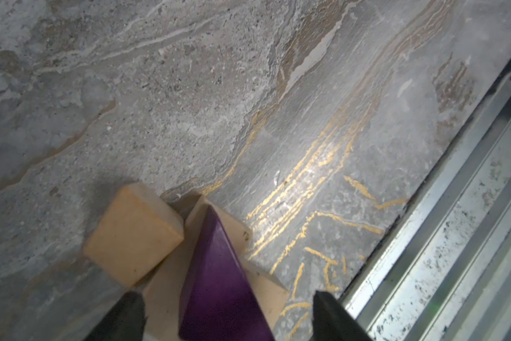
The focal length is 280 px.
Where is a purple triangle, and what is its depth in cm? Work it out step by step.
Location: (223, 318)
Edge pixels: (179, 317), (249, 285)
Size in the image = sqrt((249 - 179)^2 + (317 - 285)^2) = 77 px
Physical size ≈ 2.6 cm
Distance = focal length * physical size / size in the image = 280 * 2.6 / 77 = 9.5 cm
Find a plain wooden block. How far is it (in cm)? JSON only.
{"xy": [137, 234], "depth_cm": 10.9}
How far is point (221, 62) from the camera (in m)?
0.144
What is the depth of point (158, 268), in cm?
11.9
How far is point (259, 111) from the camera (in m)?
0.147
